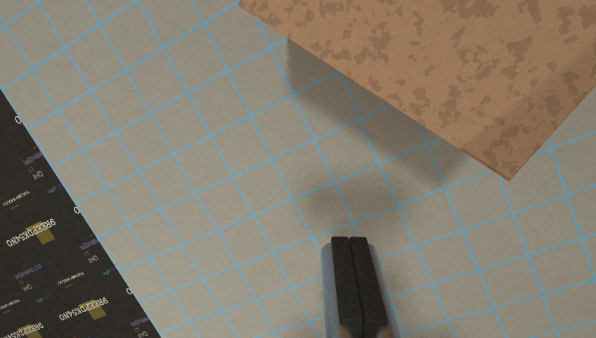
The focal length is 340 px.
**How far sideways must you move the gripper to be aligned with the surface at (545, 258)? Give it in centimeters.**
right by 11.0 cm

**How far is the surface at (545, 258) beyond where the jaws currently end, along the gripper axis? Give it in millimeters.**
around 52 mm

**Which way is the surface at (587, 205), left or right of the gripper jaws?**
right

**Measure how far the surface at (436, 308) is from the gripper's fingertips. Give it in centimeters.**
around 11.1 cm

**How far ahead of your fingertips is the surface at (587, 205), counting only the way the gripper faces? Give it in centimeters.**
around 5.4 cm

